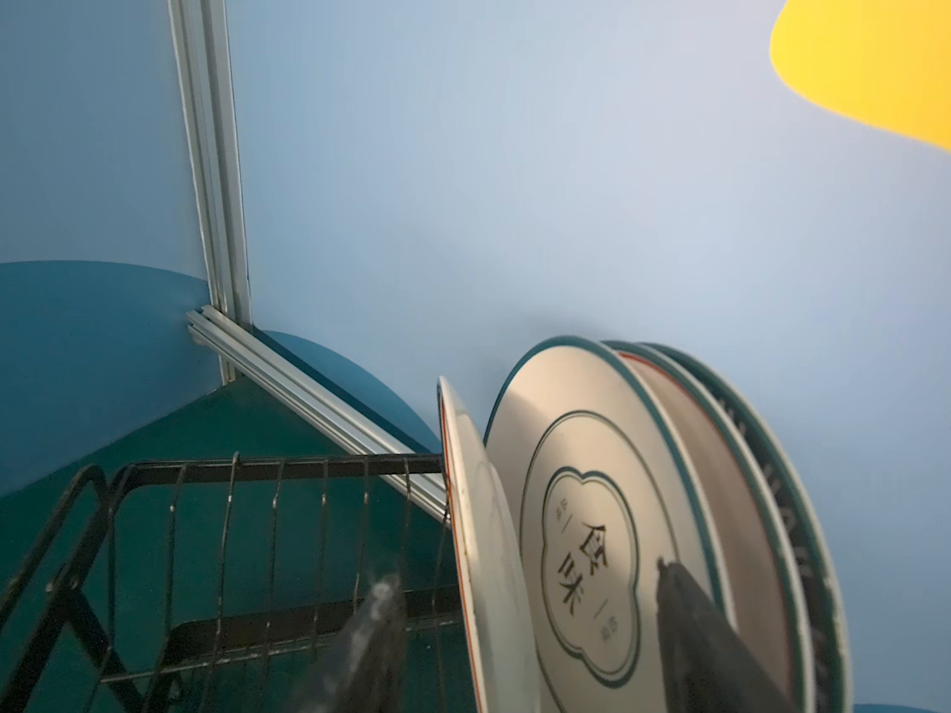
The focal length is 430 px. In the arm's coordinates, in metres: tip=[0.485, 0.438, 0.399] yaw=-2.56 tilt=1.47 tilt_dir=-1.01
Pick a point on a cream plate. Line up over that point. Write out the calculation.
Cream plate: pixel (607, 501)
Going straight down, the gripper lands at: (474, 685)
Gap right in the image ≈ 0.052 m
Gap up in the image ≈ 0.069 m
Image right, in the arm's axes = (cos(yaw), sin(yaw)) = (cos(-2.56), sin(-2.56)) = (-0.836, -0.549)
Image up, in the arm's axes = (-sin(yaw), cos(yaw)) = (0.549, -0.836)
Move = gap right · image right + gap up · image up = 0.052 · (-0.836, -0.549) + 0.069 · (0.549, -0.836) = (-0.006, -0.086) m
Target = tip + move = (0.485, 0.438) + (-0.006, -0.086) = (0.479, 0.352) m
Distance to move = √((-0.006)² + (-0.086)²) = 0.086 m
Lined up to begin with (within 0.02 m)? 0.086 ≥ 0.02, so no
